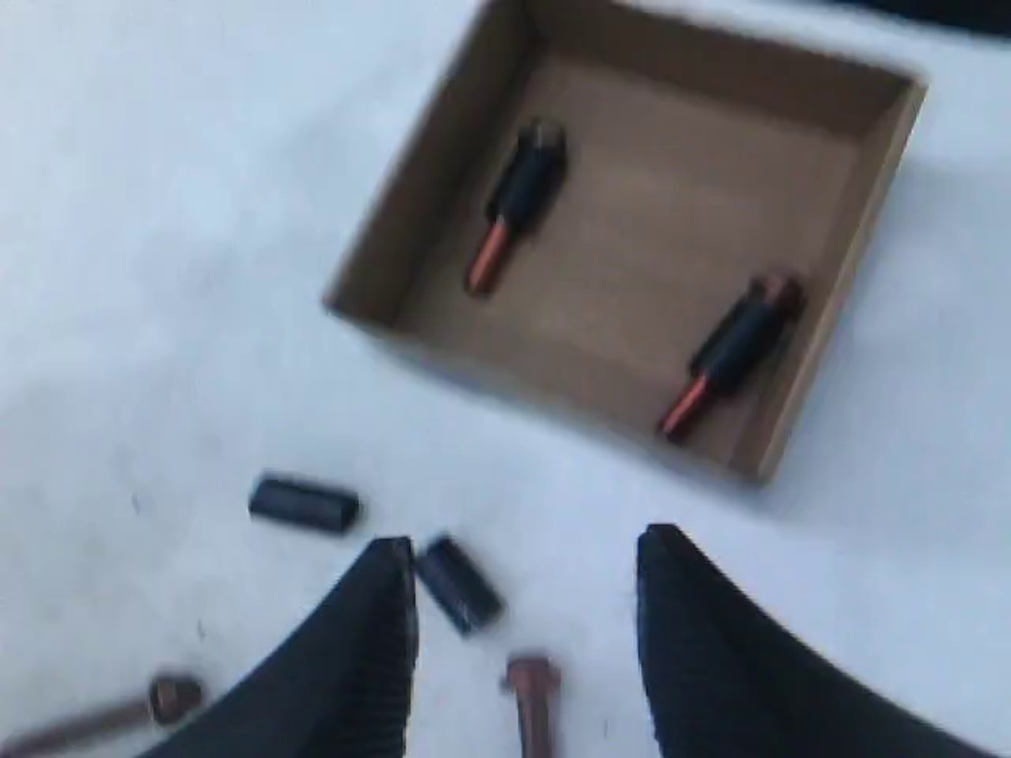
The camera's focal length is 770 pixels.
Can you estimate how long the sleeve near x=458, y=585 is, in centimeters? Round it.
3 cm
